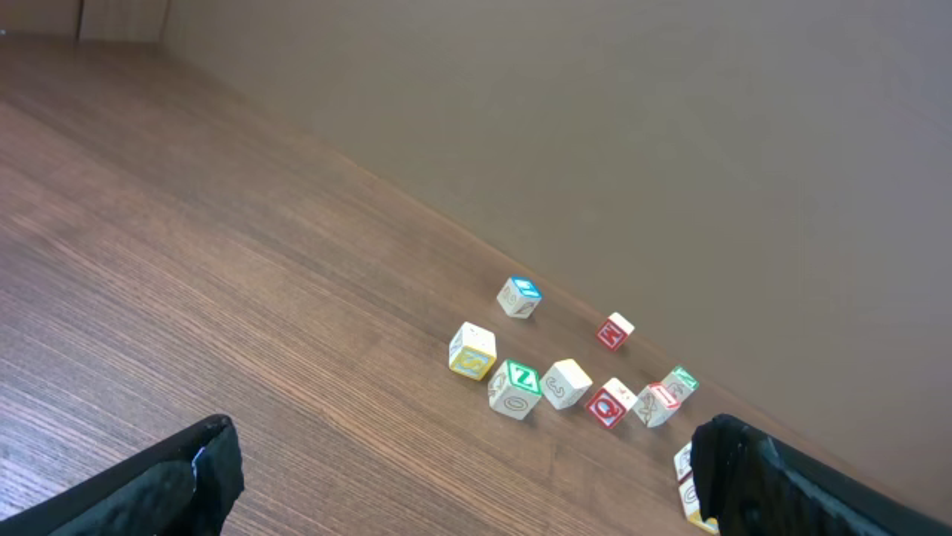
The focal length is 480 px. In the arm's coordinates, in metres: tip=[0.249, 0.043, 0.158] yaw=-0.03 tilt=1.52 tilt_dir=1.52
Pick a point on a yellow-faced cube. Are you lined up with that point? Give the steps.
Yellow-faced cube: at (473, 341)
Spot straight below the gripper: below the picture
Gap right in the picture ≈ 0.077 m
Gap up in the picture ≈ 0.245 m
Picture right, in the arm's axes = (cos(yaw), sin(yaw)) = (cos(-0.03), sin(-0.03)) = (1.000, -0.030)
Picture up, in the arm's axes = (-sin(yaw), cos(yaw)) = (0.030, 1.000)
Move = gap right · picture right + gap up · picture up = 0.077 · (1.000, -0.030) + 0.245 · (0.030, 1.000) = (0.084, 0.243) m
New position = tip + move = (0.249, 0.043) + (0.084, 0.243) = (0.333, 0.286) m
Length of the move = √(0.084² + 0.243²) = 0.257 m
Lined up (within 0.02 m)? 0.257 ≥ 0.02, so no
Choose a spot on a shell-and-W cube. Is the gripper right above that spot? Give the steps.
Shell-and-W cube: at (513, 384)
Spot straight below the gripper: below the picture
Gap right in the picture ≈ 0.112 m
Gap up in the picture ≈ 0.212 m
Picture right, in the arm's axes = (cos(yaw), sin(yaw)) = (cos(-0.03), sin(-0.03)) = (1.000, -0.030)
Picture up, in the arm's axes = (-sin(yaw), cos(yaw)) = (0.030, 1.000)
Move = gap right · picture right + gap up · picture up = 0.112 · (1.000, -0.030) + 0.212 · (0.030, 1.000) = (0.118, 0.209) m
New position = tip + move = (0.249, 0.043) + (0.118, 0.209) = (0.367, 0.252) m
Length of the move = √(0.118² + 0.209²) = 0.240 m
Lined up (within 0.02 m)? 0.240 ≥ 0.02, so no
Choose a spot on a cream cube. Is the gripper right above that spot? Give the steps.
Cream cube: at (567, 381)
Spot straight below the gripper: below the picture
Gap right in the picture ≈ 0.170 m
Gap up in the picture ≈ 0.250 m
Picture right, in the arm's axes = (cos(yaw), sin(yaw)) = (cos(-0.03), sin(-0.03)) = (1.000, -0.030)
Picture up, in the arm's axes = (-sin(yaw), cos(yaw)) = (0.030, 1.000)
Move = gap right · picture right + gap up · picture up = 0.170 · (1.000, -0.030) + 0.250 · (0.030, 1.000) = (0.178, 0.245) m
New position = tip + move = (0.249, 0.043) + (0.178, 0.245) = (0.427, 0.288) m
Length of the move = √(0.178² + 0.245²) = 0.303 m
Lined up (within 0.02 m)? 0.303 ≥ 0.02, so no
